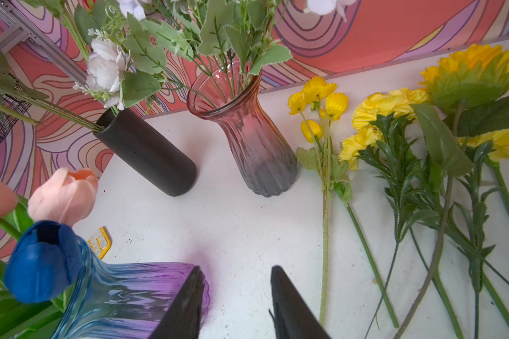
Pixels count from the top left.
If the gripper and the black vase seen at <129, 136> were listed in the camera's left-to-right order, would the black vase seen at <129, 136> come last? No.
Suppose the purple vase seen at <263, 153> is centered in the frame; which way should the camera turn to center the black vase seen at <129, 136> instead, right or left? Left.
